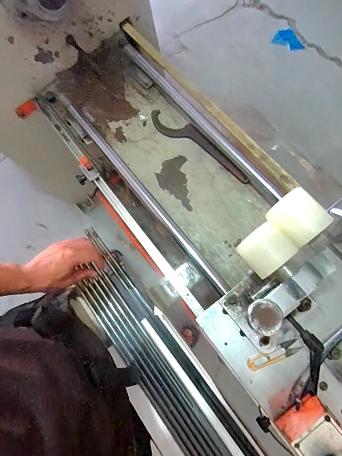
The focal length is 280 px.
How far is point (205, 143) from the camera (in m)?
0.731
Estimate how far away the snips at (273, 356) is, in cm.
51.6
